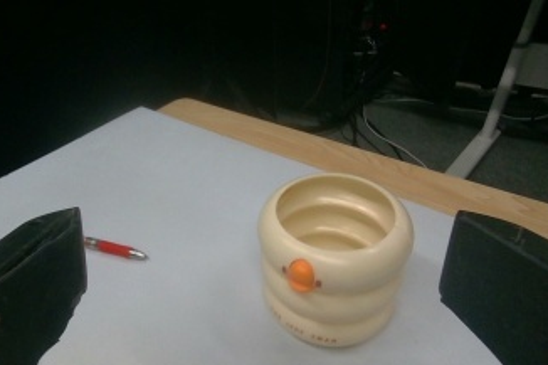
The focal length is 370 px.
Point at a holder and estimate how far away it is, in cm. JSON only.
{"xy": [335, 256], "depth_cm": 21.9}
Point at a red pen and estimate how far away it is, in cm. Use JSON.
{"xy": [115, 249], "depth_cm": 37.0}
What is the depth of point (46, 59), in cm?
100.7
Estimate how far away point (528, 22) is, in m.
1.21
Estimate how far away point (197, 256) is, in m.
0.36
